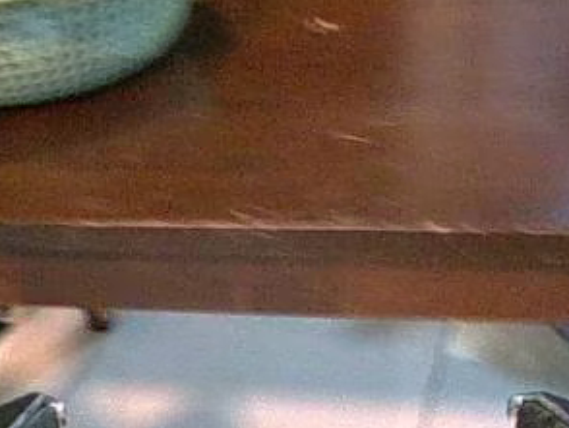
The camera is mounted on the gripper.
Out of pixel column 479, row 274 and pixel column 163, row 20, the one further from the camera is pixel column 163, row 20.
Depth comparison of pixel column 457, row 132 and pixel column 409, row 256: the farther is pixel column 457, row 132.
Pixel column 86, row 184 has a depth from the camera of 44 cm.
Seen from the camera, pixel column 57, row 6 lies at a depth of 45 cm.
